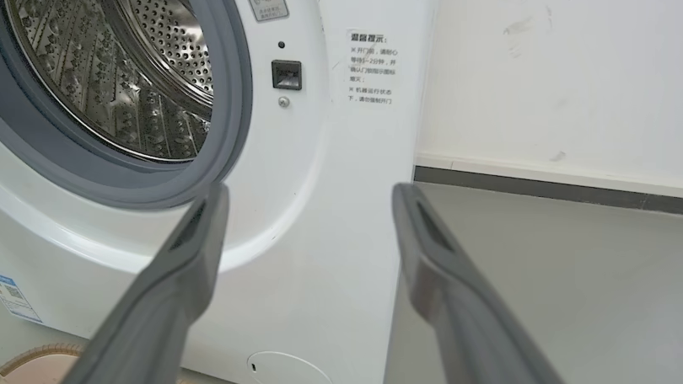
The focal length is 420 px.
- depth of point (621, 44): 77.2 centimeters
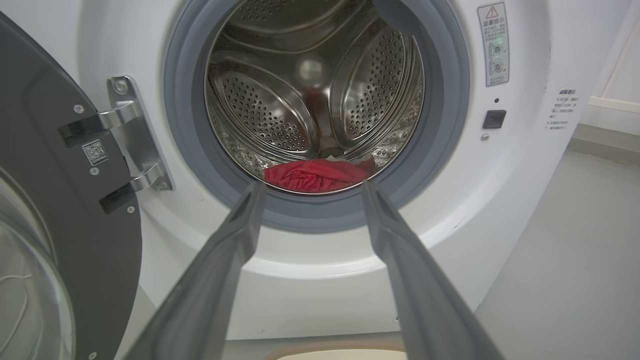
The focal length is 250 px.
- depth of point (168, 179): 31.3 centimeters
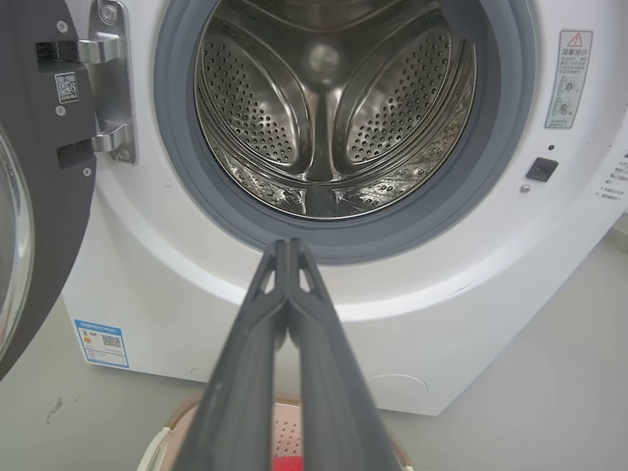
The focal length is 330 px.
- depth of point (358, 35): 60.8 centimeters
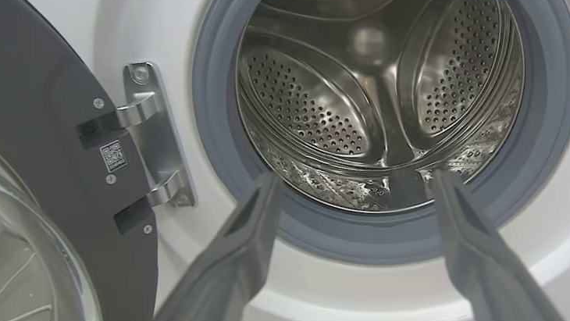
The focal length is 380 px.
- depth of point (321, 30): 68.5 centimeters
